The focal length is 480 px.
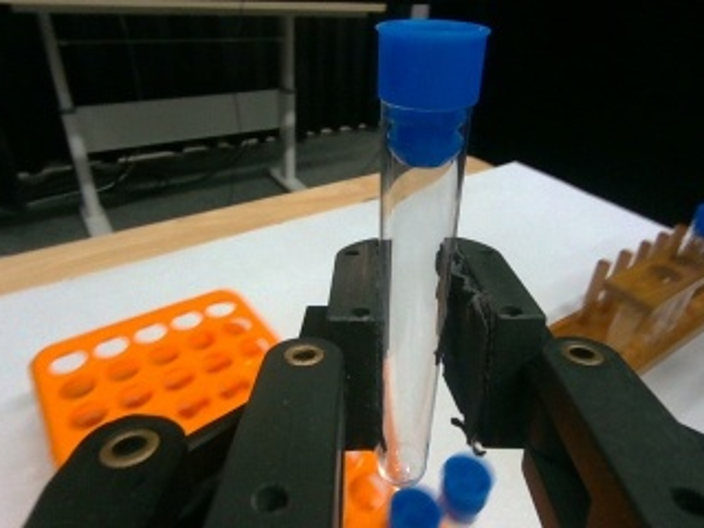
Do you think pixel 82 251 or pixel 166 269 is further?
pixel 82 251

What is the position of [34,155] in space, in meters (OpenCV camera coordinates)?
(-1.254, -0.431, 1.924)

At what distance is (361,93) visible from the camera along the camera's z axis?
263.3 centimetres

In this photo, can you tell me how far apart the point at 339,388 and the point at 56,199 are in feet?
6.990

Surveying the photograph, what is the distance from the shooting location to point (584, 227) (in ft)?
1.824

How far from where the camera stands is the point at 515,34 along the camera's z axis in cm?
128.2

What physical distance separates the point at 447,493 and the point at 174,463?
117 mm

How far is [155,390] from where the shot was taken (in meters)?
0.258

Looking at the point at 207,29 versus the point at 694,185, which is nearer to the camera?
the point at 694,185

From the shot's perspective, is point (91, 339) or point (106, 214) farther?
point (106, 214)

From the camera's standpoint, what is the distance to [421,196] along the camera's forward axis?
0.070m

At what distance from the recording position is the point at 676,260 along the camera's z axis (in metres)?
0.333

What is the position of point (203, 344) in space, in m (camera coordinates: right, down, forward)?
(-0.091, 0.049, 0.297)

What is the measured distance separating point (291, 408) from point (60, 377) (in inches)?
9.99

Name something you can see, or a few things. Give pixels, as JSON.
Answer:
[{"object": "clear test tube", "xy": [421, 273]}]

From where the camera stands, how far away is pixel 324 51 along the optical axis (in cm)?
237.1

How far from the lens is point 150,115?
1686mm

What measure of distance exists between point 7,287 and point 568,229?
22.43 inches
